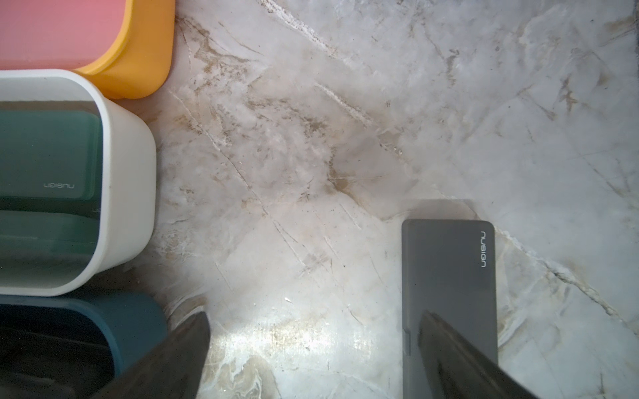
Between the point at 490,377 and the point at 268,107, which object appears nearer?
the point at 490,377

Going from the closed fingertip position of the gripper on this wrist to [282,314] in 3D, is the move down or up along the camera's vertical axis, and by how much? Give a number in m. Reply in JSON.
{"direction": "down", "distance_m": 0.056}

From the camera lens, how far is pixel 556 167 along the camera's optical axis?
0.676 ft

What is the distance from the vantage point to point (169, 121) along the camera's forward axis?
0.781 ft

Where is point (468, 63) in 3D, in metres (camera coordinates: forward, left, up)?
(0.217, -0.150, 0.122)

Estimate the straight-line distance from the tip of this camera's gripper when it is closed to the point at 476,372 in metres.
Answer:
0.055

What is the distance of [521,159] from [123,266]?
40.6 cm

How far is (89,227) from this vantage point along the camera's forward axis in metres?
0.179

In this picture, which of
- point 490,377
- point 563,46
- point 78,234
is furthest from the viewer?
point 563,46

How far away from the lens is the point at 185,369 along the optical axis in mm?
81

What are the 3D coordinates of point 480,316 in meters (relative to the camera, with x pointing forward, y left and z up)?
(0.182, -0.135, -0.090)

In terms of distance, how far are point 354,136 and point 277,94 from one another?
0.089 m

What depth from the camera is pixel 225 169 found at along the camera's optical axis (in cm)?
23.1

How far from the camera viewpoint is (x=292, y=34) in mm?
233

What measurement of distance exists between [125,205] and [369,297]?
0.738 feet

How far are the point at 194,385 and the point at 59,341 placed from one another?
18.7cm

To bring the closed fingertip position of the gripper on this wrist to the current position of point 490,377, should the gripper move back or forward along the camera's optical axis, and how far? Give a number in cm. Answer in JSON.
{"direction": "back", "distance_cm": 3.3}

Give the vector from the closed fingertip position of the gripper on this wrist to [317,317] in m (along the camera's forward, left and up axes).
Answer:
(0.120, -0.002, -0.057)

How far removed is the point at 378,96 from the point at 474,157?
4.18 inches

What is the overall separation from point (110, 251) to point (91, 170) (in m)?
0.065

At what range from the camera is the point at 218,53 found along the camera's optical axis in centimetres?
23.8

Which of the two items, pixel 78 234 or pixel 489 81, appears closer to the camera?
pixel 78 234

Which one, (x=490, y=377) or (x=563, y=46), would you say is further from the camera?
(x=563, y=46)

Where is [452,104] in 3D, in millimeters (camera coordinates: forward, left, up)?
(216, -134, 84)

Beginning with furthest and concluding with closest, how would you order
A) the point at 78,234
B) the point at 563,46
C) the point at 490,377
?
1. the point at 563,46
2. the point at 78,234
3. the point at 490,377

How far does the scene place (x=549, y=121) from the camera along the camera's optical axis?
0.209 m

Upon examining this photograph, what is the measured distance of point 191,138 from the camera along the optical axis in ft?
0.772
